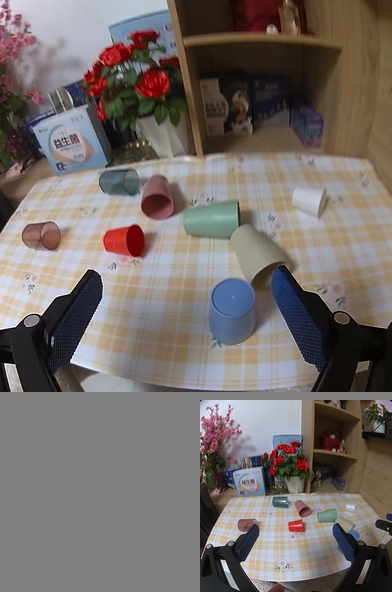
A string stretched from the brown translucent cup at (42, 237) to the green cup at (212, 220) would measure 39.1 centimeters.
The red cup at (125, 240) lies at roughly 40.5 centimeters from the camera.
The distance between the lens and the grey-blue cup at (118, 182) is 56.8 centimeters.
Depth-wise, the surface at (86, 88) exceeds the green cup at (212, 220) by 21.0 centimeters.
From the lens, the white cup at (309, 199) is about 43.8 centimeters away.
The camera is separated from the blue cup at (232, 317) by 23.4 centimeters.
